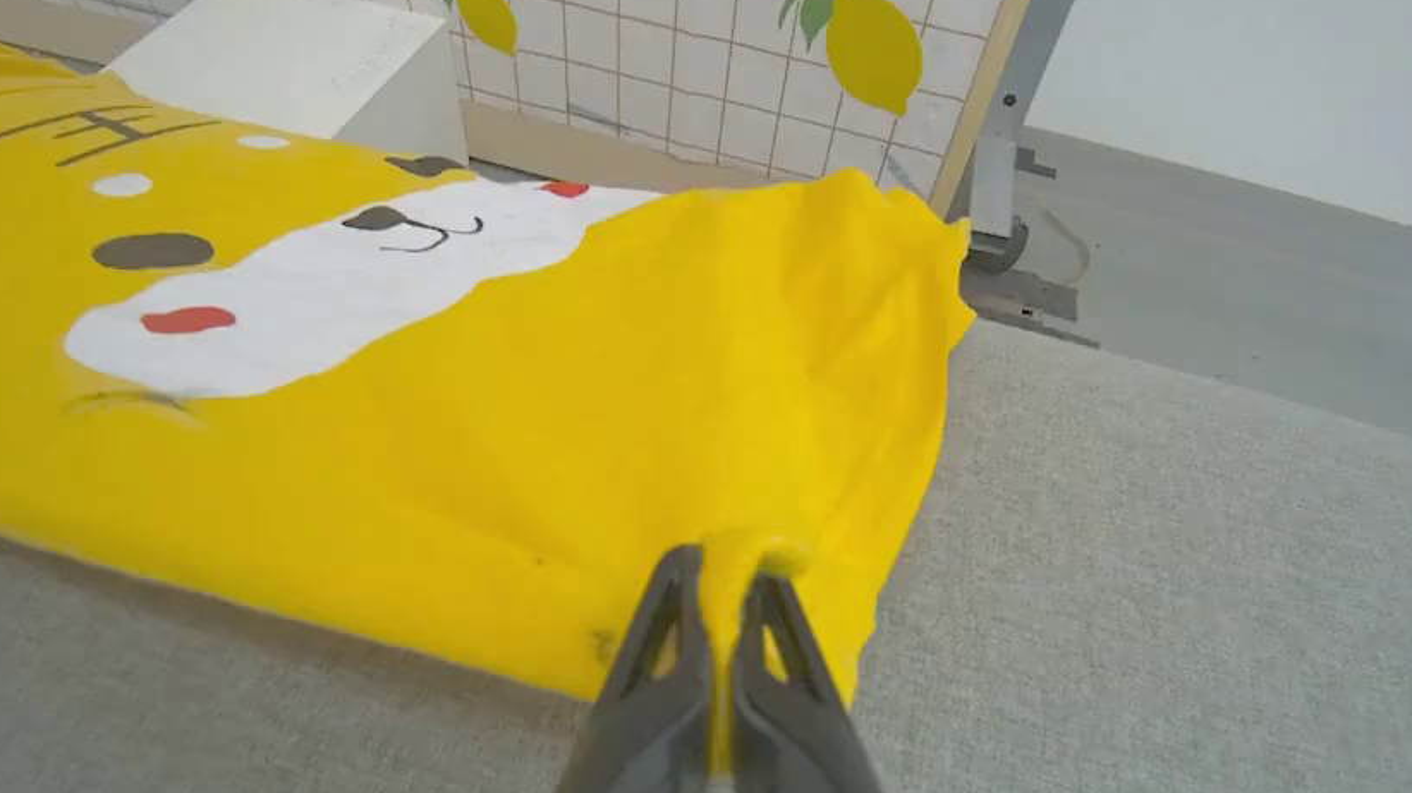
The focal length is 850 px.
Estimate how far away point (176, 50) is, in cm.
69.8
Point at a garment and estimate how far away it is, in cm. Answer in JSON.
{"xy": [356, 387], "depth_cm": 20.8}
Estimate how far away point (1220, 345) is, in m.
0.814
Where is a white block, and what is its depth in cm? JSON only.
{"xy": [280, 55], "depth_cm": 70.2}
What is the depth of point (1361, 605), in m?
0.226
